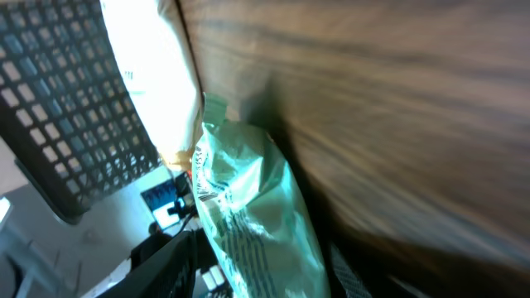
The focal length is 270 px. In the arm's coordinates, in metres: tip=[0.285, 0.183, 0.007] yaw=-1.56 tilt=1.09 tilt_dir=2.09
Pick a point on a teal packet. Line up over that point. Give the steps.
Teal packet: at (249, 199)
Where the gripper would land: (312, 217)
Offset right in the image ≈ -0.008 m
Offset up in the image ≈ 0.020 m
Image right, in the arm's axes = (cos(yaw), sin(yaw)) = (cos(-1.56), sin(-1.56)) = (0.011, -1.000)
Image up, in the arm's axes = (-sin(yaw), cos(yaw)) = (1.000, 0.011)
Move = offset right · image right + offset up · image up = -0.008 · (0.011, -1.000) + 0.020 · (1.000, 0.011) = (0.020, 0.008) m
New position = tip + move = (0.285, 0.183) + (0.020, 0.008) = (0.305, 0.191) m
Length of the move = √(0.020² + 0.008²) = 0.022 m
Lined up before the move (within 0.02 m)? 0.022 ≥ 0.02, so no
